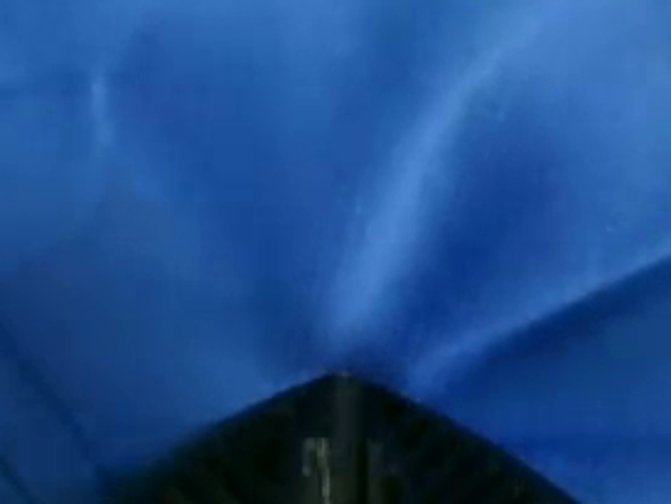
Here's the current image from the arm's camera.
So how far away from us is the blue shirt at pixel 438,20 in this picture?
4.6 inches
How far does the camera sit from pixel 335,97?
4.7 inches
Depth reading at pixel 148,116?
4.6 inches
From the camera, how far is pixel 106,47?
4.5 inches
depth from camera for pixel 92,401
4.9 inches
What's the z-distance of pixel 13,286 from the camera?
4.7 inches
